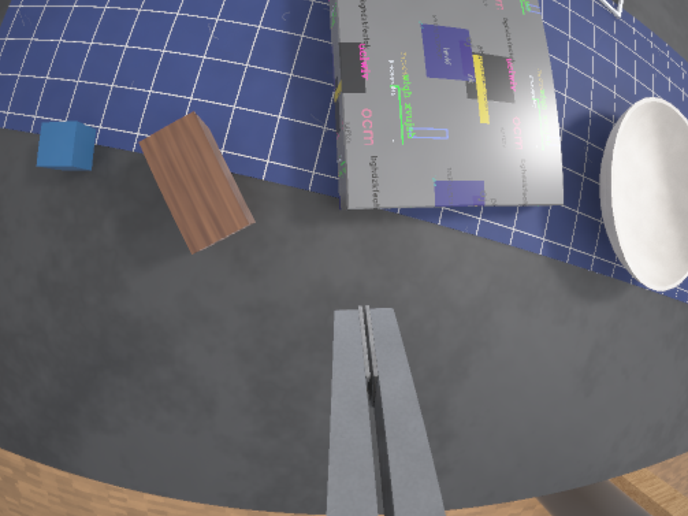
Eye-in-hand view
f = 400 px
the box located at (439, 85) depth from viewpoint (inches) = 7.6
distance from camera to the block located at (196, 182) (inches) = 6.6
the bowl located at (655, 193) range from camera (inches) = 10.0
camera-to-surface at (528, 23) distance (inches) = 7.7
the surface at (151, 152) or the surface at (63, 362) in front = surface at (151, 152)
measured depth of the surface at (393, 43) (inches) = 7.3
